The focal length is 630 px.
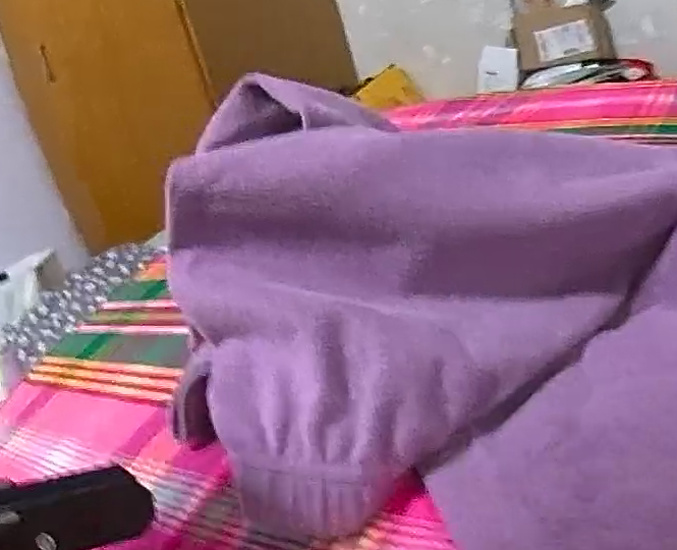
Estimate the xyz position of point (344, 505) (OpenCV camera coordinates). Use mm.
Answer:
(0, 80, 210)

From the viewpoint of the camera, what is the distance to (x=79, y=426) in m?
0.377

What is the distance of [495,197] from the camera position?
23.1 cm

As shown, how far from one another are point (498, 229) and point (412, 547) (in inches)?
4.74

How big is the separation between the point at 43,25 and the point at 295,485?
1.534m

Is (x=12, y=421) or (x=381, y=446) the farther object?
(x=12, y=421)

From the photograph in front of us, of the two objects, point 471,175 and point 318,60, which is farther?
point 318,60

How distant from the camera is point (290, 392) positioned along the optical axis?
21.9cm

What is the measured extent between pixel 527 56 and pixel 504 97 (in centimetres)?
72.5

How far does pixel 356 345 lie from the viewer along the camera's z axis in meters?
0.218

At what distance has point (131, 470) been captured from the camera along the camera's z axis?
312mm

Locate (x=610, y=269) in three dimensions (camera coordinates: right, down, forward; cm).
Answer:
(11.5, -0.5, 25.1)

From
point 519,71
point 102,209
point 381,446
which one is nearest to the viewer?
point 381,446

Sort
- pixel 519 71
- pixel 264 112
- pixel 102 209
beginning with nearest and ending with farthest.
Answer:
pixel 264 112, pixel 519 71, pixel 102 209

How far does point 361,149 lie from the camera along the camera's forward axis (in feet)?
0.752

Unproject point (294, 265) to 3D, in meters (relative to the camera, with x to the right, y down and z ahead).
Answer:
(-0.017, -0.004, 0.238)

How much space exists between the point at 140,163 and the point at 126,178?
7.0 cm

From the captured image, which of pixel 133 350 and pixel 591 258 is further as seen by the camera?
pixel 133 350

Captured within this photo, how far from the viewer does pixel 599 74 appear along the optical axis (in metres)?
1.257

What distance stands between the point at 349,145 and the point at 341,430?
0.102 m

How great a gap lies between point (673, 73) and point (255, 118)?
4.496ft

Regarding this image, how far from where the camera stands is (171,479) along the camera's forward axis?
29.1 cm

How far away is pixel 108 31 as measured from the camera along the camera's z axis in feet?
4.391
